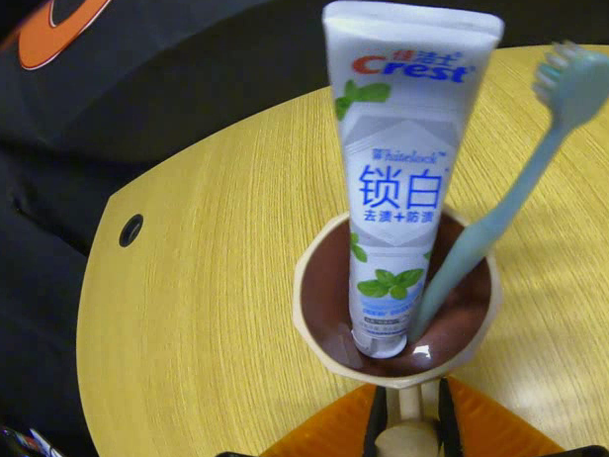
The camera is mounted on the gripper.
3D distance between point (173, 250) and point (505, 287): 33.2 cm
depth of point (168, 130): 42.6 cm
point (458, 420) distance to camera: 8.2 cm
